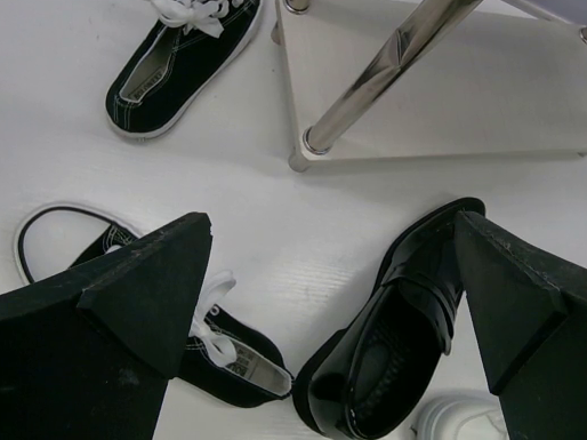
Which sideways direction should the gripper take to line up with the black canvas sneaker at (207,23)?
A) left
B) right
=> A
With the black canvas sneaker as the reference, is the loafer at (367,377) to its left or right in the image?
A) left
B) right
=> B
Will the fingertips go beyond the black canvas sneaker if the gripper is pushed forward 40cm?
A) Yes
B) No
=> A
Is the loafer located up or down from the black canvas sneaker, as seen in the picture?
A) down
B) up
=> A
